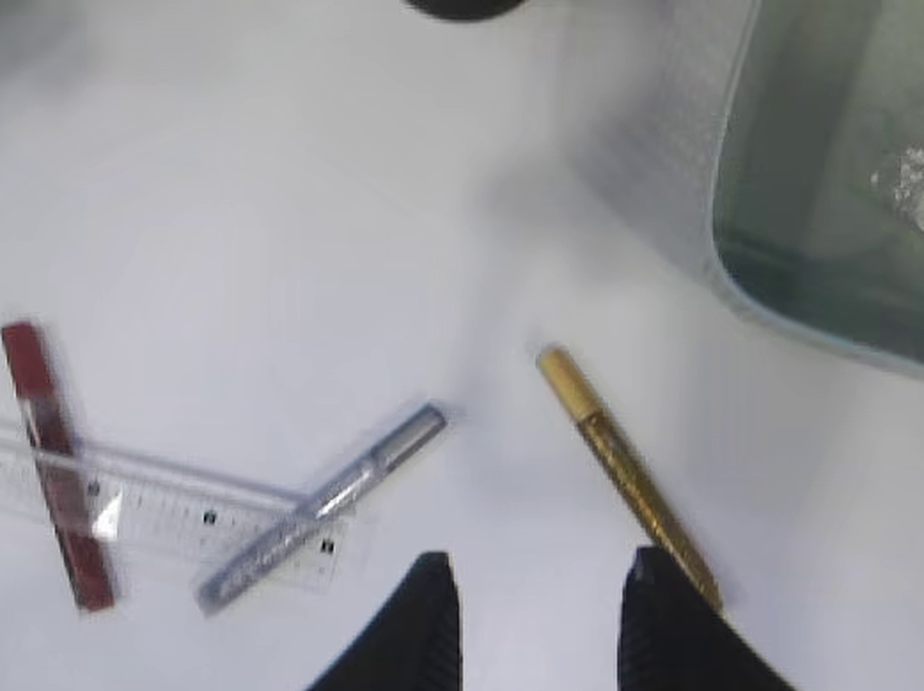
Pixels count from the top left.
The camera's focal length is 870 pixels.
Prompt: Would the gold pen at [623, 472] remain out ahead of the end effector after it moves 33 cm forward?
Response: No.

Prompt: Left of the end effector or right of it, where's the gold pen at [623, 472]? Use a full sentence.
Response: To reach the gold pen at [623, 472], the hand has to go right.

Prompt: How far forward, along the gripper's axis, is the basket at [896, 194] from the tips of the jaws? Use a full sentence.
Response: Along where the gripper points, the separation between its tips and the basket at [896, 194] is 26.1 cm.

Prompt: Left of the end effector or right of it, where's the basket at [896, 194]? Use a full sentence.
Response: With respect to the fingers, the basket at [896, 194] is located on the right.

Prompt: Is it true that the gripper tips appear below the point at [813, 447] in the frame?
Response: Yes.

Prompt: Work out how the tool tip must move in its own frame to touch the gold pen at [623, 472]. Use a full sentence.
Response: Go 4.0 cm to the right, 10.4 cm down and 21.2 cm forward.

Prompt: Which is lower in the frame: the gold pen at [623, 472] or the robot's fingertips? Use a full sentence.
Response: The robot's fingertips are lower in the frame.

